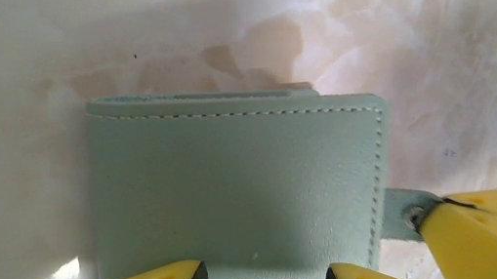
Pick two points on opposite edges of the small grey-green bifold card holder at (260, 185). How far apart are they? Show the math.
Physical span ≈ 7.2 cm
Opposite edges: (97, 235), (381, 227)
Span in pixels = √((381 - 97)² + (235 - 227)²) = 284 px
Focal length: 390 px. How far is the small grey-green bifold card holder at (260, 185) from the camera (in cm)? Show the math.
Depth = focal length × physical span / span in pixels = 390 × 7.2 / 284 = 9.9 cm
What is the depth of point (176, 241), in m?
0.093
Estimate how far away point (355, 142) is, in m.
0.098
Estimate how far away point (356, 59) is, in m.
0.156
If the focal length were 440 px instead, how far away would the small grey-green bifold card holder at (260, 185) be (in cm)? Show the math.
Depth = focal length × physical span / span in pixels = 440 × 7.2 / 284 = 11.2 cm
